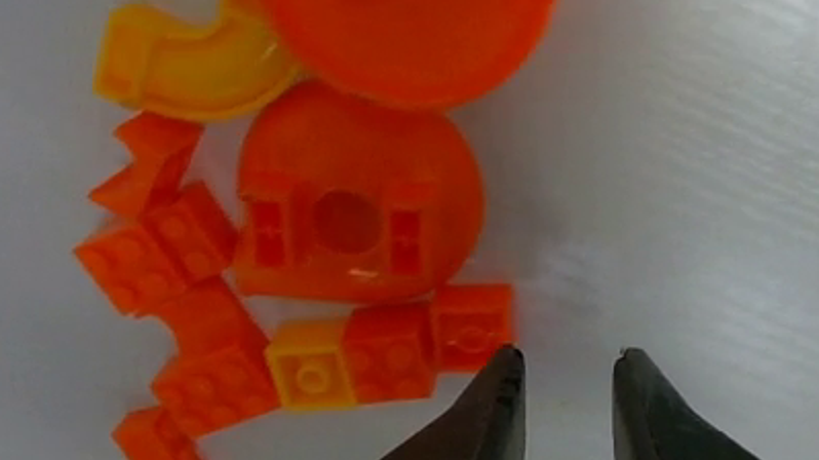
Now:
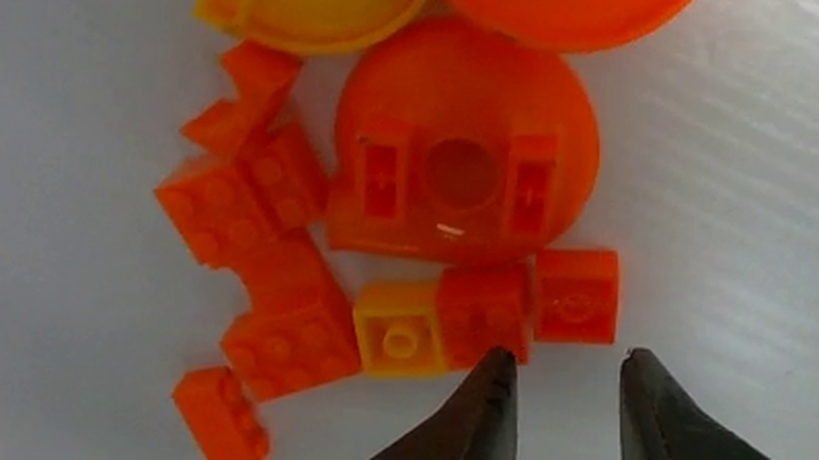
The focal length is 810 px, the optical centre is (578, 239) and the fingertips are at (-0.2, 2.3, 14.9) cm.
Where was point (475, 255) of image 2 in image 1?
[373, 295]
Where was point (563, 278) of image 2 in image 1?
[458, 312]
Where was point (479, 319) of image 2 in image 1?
[381, 354]
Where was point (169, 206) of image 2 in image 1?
[87, 263]
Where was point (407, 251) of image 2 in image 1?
[312, 294]
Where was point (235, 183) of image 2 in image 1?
[143, 241]
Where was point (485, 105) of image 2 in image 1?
[364, 158]
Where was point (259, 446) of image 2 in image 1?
out of view
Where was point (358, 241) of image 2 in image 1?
[265, 287]
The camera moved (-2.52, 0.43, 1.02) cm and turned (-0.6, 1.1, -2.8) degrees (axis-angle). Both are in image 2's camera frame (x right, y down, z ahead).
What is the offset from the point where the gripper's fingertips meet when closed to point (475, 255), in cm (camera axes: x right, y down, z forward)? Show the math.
Match in image 1: (373, 295)
Lens distortion: small
Without the rotation = (373, 295) rotated by (0.6, -1.1, 2.8) degrees = (354, 276)
Disparity in x = 354 − 475 = -121 px
Pixels from centre = 354 − 578 = -224 px
Depth = (focal length × move right − pixels from centre × move ahead) ÷ disparity = (810 × (-2.52) − (-224) × 1.02) ÷ (-121) = (-2041.2 − (-228.48)) ÷ (-121) = -1812.72 ÷ (-121) = 15.0 cm
Right of the camera = (x − centre x) × depth ÷ focal length = (475 − 578) × 15.0 ÷ 810 = -1.9 cm
Down from the camera = (y − centre y) × depth ÷ focal length = (255 − 239) × 15.0 ÷ 810 = 0.3 cm
Offset = (right, down, depth) − fingertips = (-1.9, 0.3, 15.0) − (-0.2, 2.3, 14.9) = (-1.7, -2.0, 0.1) cm
Is that point where the fingertips would close? no
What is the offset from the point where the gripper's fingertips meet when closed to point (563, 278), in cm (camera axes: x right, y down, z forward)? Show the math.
Match in image 1: (458, 312)
Lens distortion: small
Without the rotation = (458, 312) rotated by (0.6, -1.1, 2.8) degrees = (439, 297)
Disparity in x = 439 − 563 = -124 px
Pixels from centre = 439 − 578 = -139 px
Depth = (focal length × move right − pixels from centre × move ahead) ÷ disparity = (810 × (-2.52) − (-139) × 1.02) ÷ (-124) = (-2041.2 − (-141.78)) ÷ (-124) = -1899.42 ÷ (-124) = 15.3 cm
Right of the camera = (x − centre x) × depth ÷ focal length = (563 − 578) × 15.3 ÷ 810 = -0.3 cm
Down from the camera = (y − centre y) × depth ÷ focal length = (278 − 239) × 15.3 ÷ 810 = 0.7 cm
Offset = (right, down, depth) − fingertips = (-0.3, 0.7, 15.3) − (-0.2, 2.3, 14.9) = (-0.1, -1.6, 0.4) cm
Is that point where the fingertips would close? maybe
